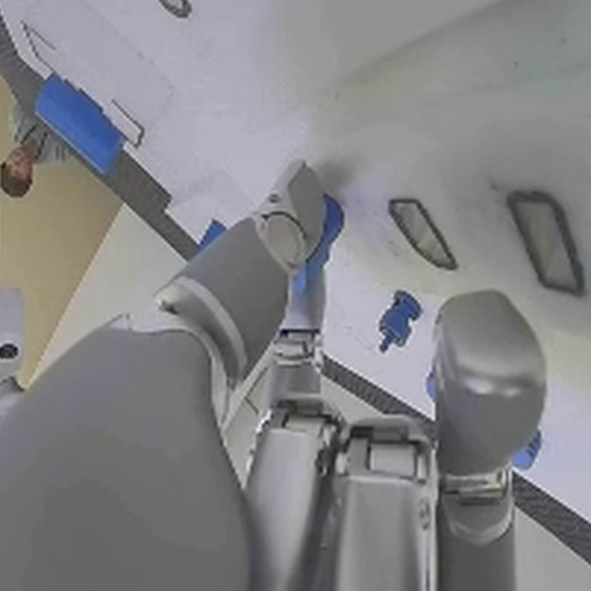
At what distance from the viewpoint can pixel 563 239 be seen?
0.235 feet

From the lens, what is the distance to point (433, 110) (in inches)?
3.10

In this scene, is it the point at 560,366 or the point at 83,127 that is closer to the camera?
the point at 560,366

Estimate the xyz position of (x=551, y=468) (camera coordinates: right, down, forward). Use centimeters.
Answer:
(13.5, 6.4, 17.7)

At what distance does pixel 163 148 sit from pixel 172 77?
0.311 ft

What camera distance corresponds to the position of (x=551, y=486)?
194 millimetres

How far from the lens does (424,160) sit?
3.46 inches

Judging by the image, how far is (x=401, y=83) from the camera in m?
0.082

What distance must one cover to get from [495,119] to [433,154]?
1.9cm

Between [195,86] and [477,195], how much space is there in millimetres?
108

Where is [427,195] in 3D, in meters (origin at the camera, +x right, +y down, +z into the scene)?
(0.033, -0.020, 0.096)

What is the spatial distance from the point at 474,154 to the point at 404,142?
0.060 ft

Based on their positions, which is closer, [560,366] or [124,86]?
[560,366]

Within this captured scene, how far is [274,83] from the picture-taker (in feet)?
0.335

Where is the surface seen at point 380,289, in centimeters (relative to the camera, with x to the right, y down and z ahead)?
(3.9, -0.3, 18.1)

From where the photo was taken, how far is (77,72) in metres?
0.148

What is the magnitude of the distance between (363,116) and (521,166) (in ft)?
0.136

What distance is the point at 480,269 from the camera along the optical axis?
4.01 inches

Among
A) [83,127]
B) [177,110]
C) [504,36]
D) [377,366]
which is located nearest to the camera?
[504,36]

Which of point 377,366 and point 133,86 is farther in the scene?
point 377,366

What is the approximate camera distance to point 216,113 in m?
0.153

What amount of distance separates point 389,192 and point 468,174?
0.097ft

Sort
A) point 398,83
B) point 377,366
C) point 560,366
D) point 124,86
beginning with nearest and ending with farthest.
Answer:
point 398,83 → point 560,366 → point 124,86 → point 377,366
